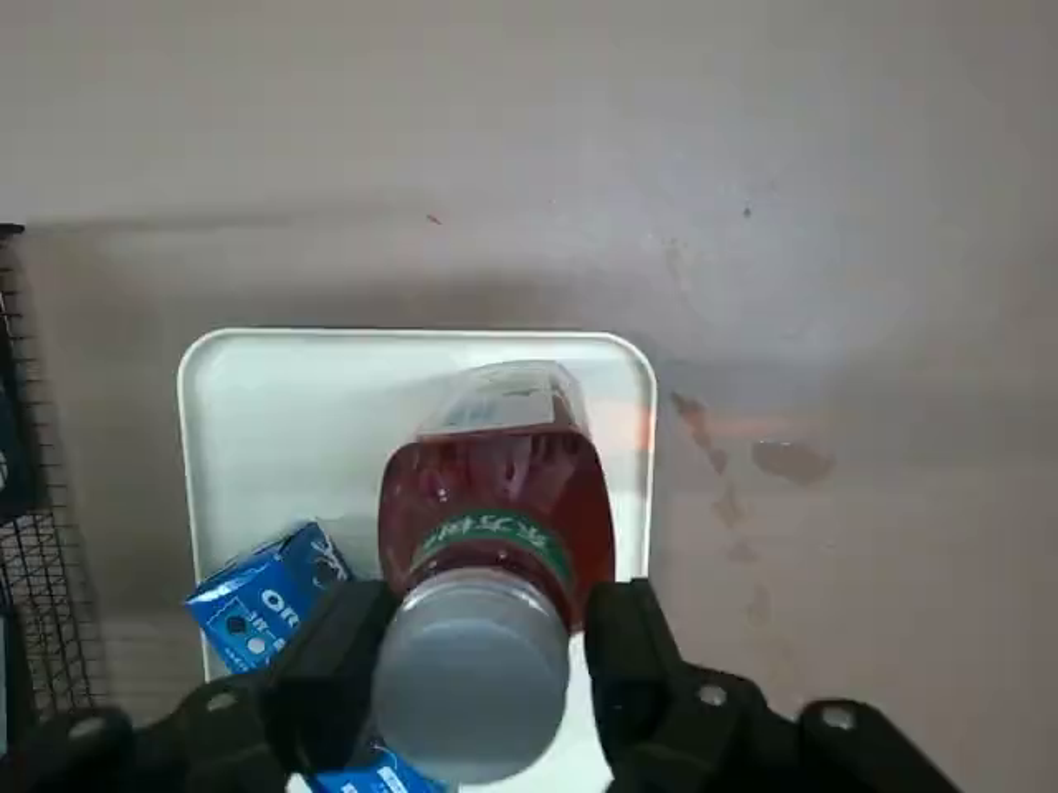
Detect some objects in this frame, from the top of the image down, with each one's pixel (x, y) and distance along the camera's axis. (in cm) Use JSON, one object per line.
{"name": "white tray", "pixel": [281, 428], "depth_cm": 36.9}
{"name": "black wire mesh basket", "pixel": [45, 588], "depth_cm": 39.1}
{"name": "blue snack package", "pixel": [248, 610], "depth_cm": 33.0}

